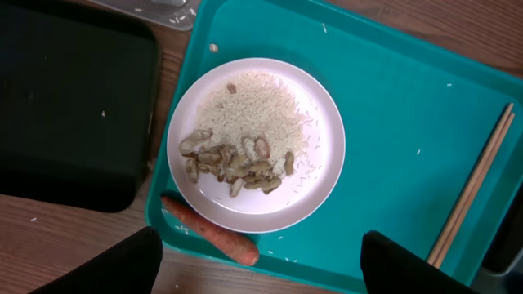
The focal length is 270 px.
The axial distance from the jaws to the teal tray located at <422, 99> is 9 in.
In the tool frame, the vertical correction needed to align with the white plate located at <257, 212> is 5 in down.
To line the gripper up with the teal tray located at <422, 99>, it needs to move 7 in right.
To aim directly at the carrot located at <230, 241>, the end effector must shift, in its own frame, down.
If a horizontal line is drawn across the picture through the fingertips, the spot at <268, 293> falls below it.
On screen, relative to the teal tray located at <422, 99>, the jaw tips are lower.
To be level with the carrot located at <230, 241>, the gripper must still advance 6 in.
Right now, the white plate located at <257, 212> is 9 in from the gripper tips.
